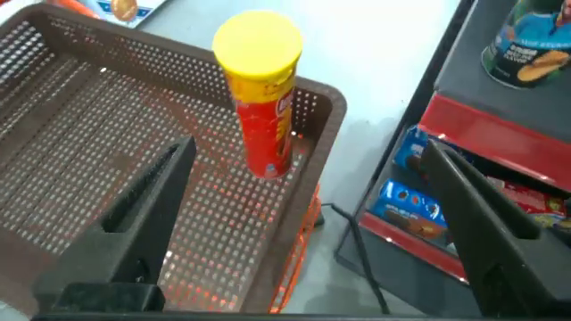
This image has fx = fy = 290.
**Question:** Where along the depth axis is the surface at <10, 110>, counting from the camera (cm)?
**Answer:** Roughly 43.2 cm.

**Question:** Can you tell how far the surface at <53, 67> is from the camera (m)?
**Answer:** 0.470 m, roughly.

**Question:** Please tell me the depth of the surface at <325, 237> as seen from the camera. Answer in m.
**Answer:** 1.023 m.

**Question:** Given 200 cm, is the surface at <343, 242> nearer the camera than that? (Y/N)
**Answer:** Y.

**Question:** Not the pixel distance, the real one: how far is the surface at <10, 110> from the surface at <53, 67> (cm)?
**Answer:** Around 9.3 cm, point to point.

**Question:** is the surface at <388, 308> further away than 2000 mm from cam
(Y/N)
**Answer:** N.

